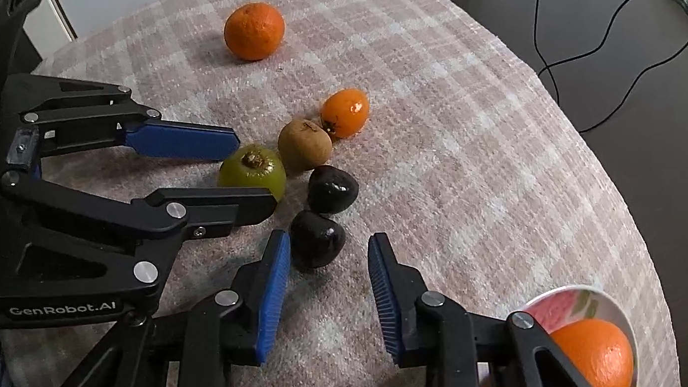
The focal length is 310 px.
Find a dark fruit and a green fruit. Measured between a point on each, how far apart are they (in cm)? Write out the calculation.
Dark fruit: at (316, 238), depth ~ 12.6 cm
Green fruit: at (255, 166), depth ~ 13.0 cm
Gap in the image plane ~ 4.0 cm
Depth gap = 13.0 - 12.6 = 0.4 cm
Straight-line distance = sqrt(gap in the image plane**2 + depth gap**2) = sqrt(4.0**2 + 0.4**2) = 4.0 cm
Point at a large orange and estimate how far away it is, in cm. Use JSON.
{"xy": [255, 27], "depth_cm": 17.3}
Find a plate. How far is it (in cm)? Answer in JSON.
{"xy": [565, 305], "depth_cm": 10.2}
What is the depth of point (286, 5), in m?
0.224
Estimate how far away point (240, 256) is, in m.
0.134
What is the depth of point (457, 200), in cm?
15.8
